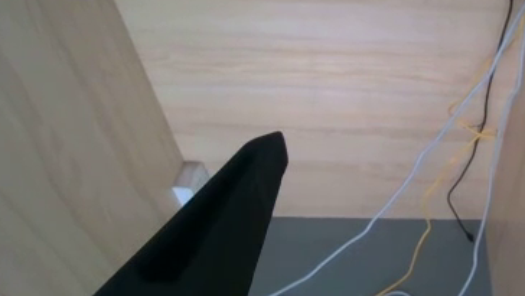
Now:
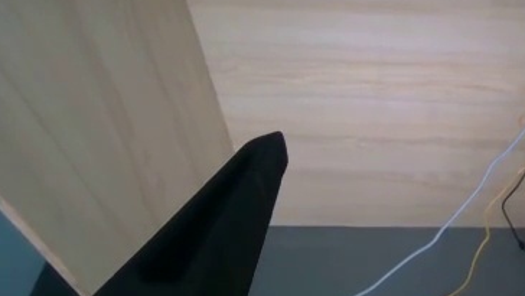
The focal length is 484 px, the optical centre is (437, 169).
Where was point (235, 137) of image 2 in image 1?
[176, 128]
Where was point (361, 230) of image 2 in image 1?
[310, 220]
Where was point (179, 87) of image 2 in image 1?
[100, 73]
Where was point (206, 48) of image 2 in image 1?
[135, 36]
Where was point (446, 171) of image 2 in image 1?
[389, 161]
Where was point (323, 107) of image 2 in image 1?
[259, 96]
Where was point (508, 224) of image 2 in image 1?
[454, 216]
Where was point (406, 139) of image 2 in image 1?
[344, 129]
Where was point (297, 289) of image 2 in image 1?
hidden
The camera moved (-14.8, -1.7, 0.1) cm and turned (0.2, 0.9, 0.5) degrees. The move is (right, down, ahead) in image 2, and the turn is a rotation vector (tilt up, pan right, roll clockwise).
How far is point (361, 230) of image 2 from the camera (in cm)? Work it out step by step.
In image 1: (310, 220)
Lens distortion: small
With the camera's turn undone = (310, 220) rotated by (-0.2, -0.9, -0.5) degrees = (302, 223)
Parallax in x = 302 - 361 = -59 px
Pixels from centre = 302 - 437 = -135 px
Depth = (focal length * move right - pixels from centre * move ahead) / parallax = (484 * (-14.8) - (-135) * 0.1) / (-59) = (-7163.2 - (-13.5)) / (-59) = -7149.7 / (-59) = 121.2 cm
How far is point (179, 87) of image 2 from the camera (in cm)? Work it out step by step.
In image 1: (100, 73)
Lens distortion: small
With the camera's turn undone = (100, 73) rotated by (-0.2, -0.9, -0.5) degrees = (88, 77)
Parallax in x = 88 - 179 = -91 px
Pixels from centre = 88 - 437 = -349 px
Depth = (focal length * move right - pixels from centre * move ahead) / parallax = (484 * (-14.8) - (-349) * 0.1) / (-91) = (-7163.2 - (-34.9)) / (-91) = -7128.3 / (-91) = 78.3 cm
